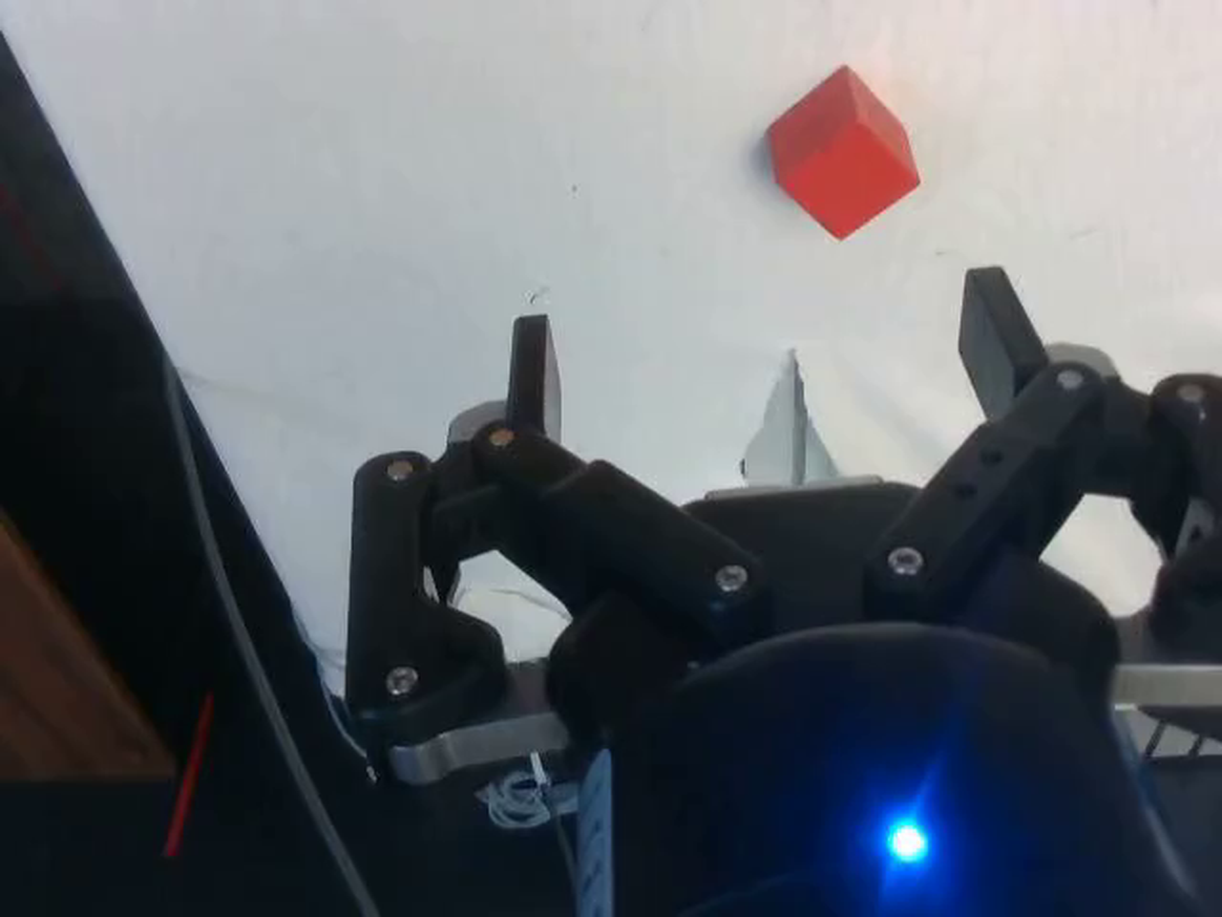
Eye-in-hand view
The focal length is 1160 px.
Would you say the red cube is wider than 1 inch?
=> Yes.
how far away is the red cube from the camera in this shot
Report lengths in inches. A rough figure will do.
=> 21 inches.
